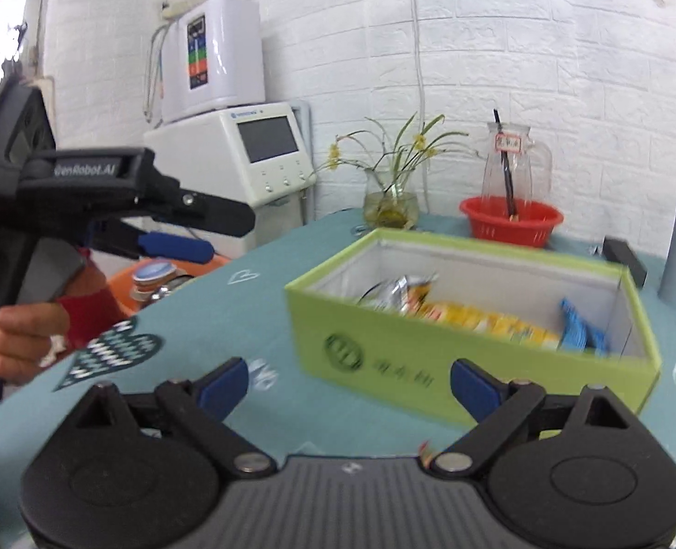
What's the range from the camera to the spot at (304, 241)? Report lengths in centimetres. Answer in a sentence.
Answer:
From the look of it, the spot at (304, 241) is 64.6cm from the camera.
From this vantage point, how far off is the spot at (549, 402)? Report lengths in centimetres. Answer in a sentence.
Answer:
The camera sees the spot at (549, 402) at a depth of 7.7cm.
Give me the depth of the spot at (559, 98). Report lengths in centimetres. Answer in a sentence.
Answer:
The range from the camera to the spot at (559, 98) is 47.7cm.
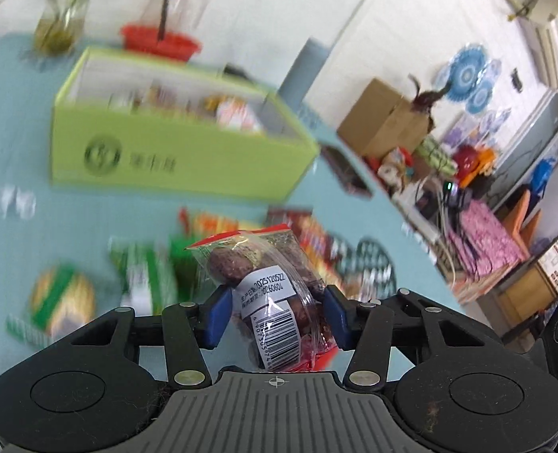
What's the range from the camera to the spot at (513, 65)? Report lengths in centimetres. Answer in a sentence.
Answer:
From the look of it, the spot at (513, 65) is 103.3cm from the camera.
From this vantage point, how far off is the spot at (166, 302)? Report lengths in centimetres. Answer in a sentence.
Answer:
The camera sees the spot at (166, 302) at a depth of 19.5cm.
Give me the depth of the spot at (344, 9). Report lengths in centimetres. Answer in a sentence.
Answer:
The range from the camera to the spot at (344, 9) is 66.2cm.
